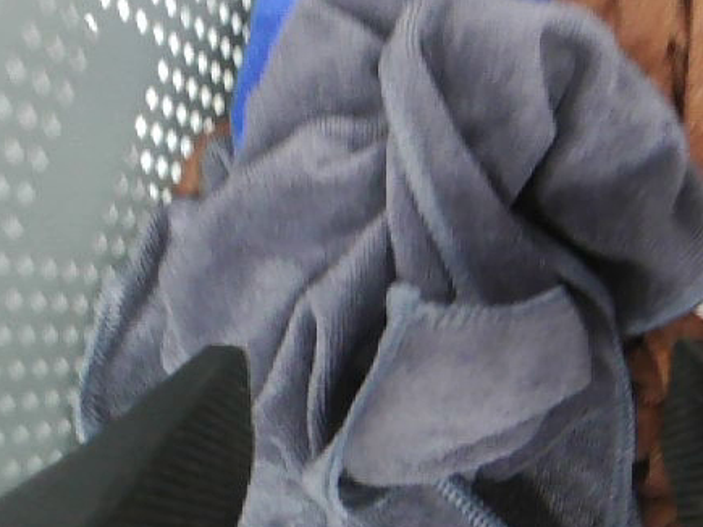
[request] Are my fingertips within 20 cm of the dark charcoal-grey terry towel near (x=458, y=243)? True or false?
[reply] True.
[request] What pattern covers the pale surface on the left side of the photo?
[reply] Rows of small light dots
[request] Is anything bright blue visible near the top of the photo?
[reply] Yes, a patch of bright blue is visible there.
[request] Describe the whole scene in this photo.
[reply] A crumpled grey cloth with stitched edges fills most of the view, lying over something reddish-brown, with a bit of bright blue showing at the top. A pale grey-green surface covered in small light dots is on the left. Dark, blurry gripper fingers show at the lower left and right edges.
